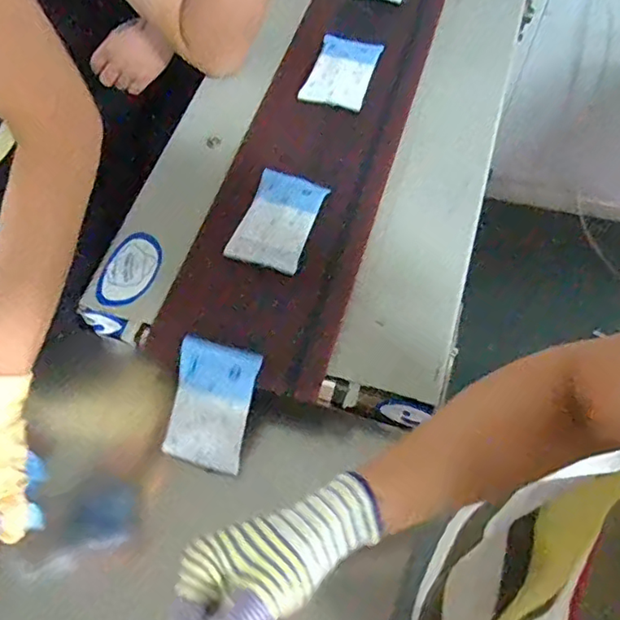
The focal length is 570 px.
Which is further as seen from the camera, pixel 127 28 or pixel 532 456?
pixel 127 28

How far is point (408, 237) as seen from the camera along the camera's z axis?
0.675 m

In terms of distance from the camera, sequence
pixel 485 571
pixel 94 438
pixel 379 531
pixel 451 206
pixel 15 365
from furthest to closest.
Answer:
pixel 94 438
pixel 451 206
pixel 15 365
pixel 485 571
pixel 379 531

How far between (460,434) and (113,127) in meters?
0.718

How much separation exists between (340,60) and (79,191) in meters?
0.480

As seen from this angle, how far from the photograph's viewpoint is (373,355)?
2.007ft

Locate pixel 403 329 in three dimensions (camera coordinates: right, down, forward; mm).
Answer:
(105, 21, 638)

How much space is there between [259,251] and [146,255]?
0.450ft

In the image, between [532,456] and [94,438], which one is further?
[94,438]

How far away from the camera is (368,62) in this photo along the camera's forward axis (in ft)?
2.655

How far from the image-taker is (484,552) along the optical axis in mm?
414

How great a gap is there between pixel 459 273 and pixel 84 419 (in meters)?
0.529

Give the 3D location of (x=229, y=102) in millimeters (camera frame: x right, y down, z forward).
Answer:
(-114, -295, 813)

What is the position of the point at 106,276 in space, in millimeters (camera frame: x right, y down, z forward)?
(-239, -40, 668)

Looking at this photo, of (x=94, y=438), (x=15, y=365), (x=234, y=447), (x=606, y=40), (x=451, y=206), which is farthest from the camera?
(x=606, y=40)

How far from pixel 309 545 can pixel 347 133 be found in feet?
1.928

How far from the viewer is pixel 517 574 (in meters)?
0.386

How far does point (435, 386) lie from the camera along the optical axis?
606 mm

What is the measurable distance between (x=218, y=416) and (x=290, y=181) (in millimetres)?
301

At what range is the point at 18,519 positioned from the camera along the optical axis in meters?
0.445

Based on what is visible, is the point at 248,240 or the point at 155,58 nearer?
the point at 248,240

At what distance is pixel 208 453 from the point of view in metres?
0.616

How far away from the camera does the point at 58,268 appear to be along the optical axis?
0.480 meters
